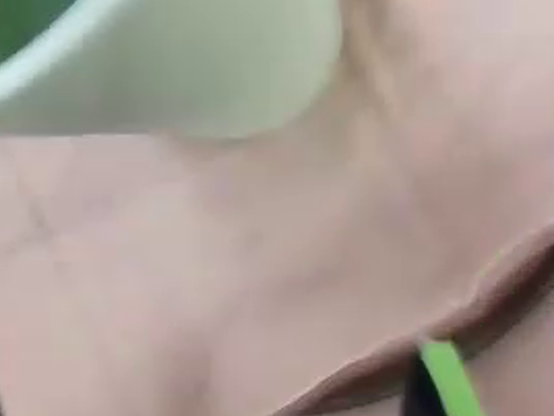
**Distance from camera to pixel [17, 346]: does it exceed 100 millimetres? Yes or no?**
yes

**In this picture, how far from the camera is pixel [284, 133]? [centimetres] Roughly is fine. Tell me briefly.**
Pixel [284, 133] has a depth from the camera of 23 centimetres.

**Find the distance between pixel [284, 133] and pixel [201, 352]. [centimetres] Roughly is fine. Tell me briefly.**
A string stretched from pixel [284, 133] to pixel [201, 352] would measure 7 centimetres.

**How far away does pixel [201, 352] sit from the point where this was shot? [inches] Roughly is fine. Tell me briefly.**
Along the camera's viewing axis, pixel [201, 352] is 9 inches out.

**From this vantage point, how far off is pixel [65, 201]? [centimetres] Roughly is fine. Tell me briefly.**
Relative to the camera, pixel [65, 201] sits at a depth of 24 centimetres.

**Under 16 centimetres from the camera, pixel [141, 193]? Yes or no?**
no

